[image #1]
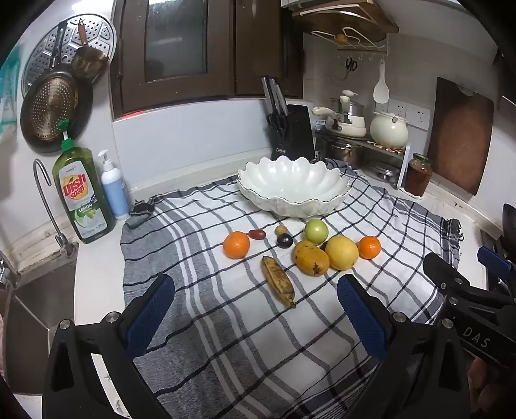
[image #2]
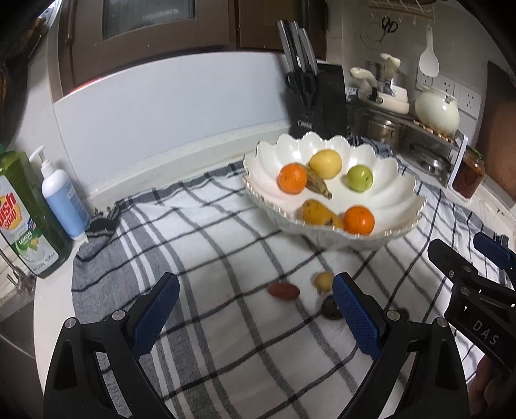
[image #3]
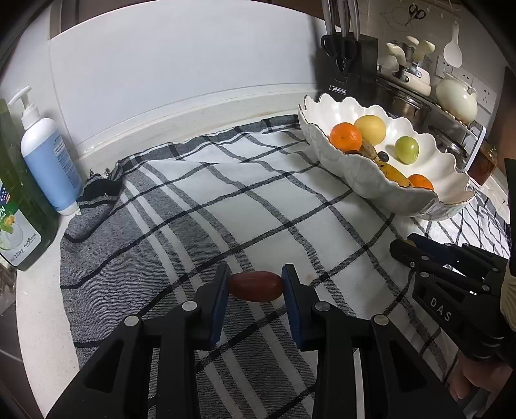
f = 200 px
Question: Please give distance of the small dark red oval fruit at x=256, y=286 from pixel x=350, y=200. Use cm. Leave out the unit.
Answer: 15.9

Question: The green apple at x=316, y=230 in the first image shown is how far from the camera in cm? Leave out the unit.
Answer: 34.7

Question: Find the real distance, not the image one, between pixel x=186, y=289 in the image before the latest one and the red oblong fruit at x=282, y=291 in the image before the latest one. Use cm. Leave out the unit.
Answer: 10.8

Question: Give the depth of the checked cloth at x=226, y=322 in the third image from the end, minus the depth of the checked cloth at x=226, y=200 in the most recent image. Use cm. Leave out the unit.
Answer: 3.8

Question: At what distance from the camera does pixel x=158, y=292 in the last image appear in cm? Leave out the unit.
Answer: 13.5

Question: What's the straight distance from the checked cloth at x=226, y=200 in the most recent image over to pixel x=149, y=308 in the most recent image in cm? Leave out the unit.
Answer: 12.7

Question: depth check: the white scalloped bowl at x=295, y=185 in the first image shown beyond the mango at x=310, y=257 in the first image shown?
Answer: Yep.

